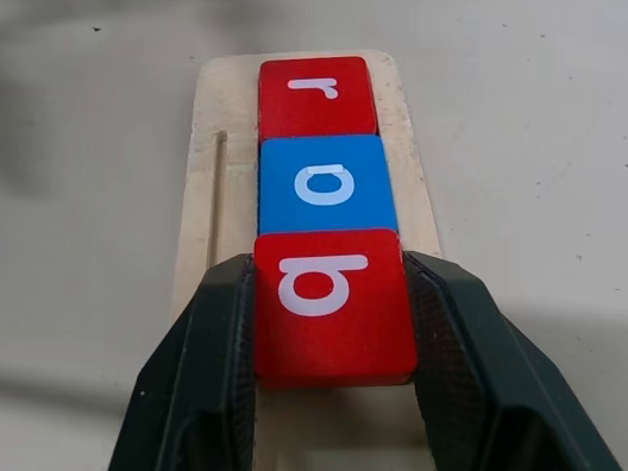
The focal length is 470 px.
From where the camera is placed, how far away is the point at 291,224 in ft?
0.338

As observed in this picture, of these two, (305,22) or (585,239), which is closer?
(585,239)

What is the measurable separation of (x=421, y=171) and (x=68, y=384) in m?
0.097

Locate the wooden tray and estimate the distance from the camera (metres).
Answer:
(219, 173), 0.120 metres

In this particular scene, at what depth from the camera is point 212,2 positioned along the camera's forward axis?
0.162 m

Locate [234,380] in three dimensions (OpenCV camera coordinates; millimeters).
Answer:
(-10, 19, 62)

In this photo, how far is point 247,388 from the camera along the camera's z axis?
0.073 m

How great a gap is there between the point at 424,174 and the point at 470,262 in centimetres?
2.6

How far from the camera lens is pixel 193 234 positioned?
0.369ft

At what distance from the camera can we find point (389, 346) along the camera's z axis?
3.37 inches

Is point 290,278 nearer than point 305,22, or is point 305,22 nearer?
point 290,278

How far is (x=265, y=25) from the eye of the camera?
0.154m

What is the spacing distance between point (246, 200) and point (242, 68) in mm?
48

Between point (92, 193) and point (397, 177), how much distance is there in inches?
3.19

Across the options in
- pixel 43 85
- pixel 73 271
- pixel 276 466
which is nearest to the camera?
pixel 276 466

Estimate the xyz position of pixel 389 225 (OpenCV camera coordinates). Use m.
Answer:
(0.016, -0.002, 0.102)

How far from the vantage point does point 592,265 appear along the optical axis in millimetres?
111

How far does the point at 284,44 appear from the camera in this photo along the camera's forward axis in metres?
0.149
